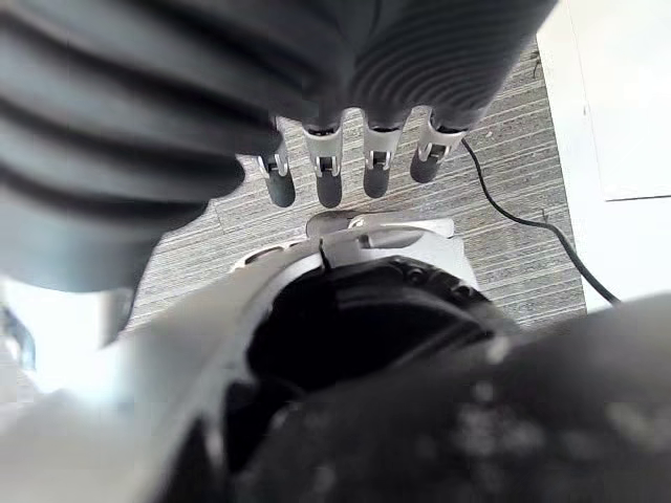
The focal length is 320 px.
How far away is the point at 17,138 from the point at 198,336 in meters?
0.044

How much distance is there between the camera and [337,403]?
4.0cm

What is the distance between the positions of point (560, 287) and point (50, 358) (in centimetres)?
77.4

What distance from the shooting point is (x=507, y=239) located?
0.634 metres

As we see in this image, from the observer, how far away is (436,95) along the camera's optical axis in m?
0.079

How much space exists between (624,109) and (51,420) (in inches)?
25.25

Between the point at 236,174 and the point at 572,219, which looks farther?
the point at 572,219

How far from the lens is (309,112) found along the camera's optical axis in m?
0.070

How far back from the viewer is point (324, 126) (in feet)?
0.333

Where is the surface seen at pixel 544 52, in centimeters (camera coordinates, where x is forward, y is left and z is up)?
(56.0, -38.9, 37.8)

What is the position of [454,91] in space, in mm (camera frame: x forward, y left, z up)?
(78, -31, 43)

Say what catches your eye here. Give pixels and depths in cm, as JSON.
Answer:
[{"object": "white panel", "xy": [629, 105], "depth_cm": 42.2}]

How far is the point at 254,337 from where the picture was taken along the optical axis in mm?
75

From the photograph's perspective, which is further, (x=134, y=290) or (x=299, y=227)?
(x=299, y=227)

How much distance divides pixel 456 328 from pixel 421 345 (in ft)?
0.038

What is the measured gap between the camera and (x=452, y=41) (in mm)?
61

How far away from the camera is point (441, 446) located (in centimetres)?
3.0

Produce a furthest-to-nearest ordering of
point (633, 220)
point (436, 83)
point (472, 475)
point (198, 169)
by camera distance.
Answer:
point (633, 220), point (436, 83), point (198, 169), point (472, 475)
